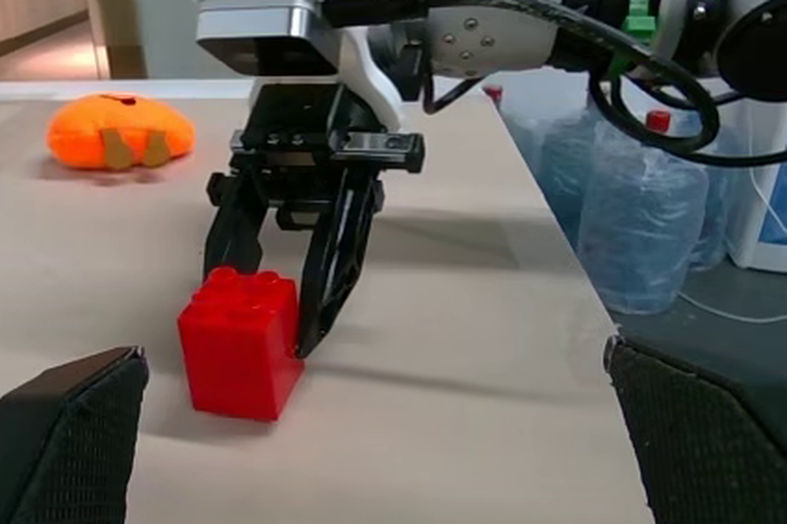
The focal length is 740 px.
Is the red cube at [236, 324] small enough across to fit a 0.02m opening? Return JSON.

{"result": false}

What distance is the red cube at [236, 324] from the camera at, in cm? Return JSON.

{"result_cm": 23.3}

